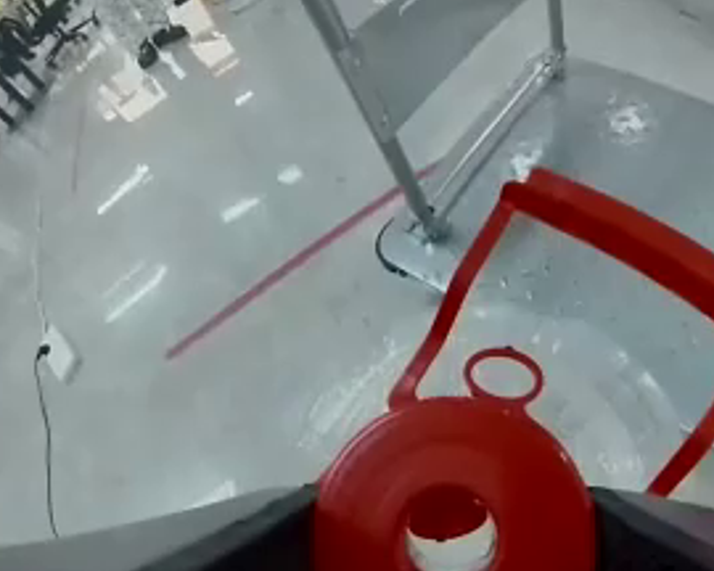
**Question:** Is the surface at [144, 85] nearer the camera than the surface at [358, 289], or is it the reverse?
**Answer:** The surface at [358, 289].

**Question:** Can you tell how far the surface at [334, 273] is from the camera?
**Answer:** 36.0 inches.

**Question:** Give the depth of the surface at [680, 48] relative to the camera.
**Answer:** 33.3 inches.

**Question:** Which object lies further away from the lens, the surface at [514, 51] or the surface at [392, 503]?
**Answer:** The surface at [514, 51].

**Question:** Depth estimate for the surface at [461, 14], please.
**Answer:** 17.8 inches.

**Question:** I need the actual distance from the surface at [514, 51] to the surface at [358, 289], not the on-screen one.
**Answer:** 34.0 inches.

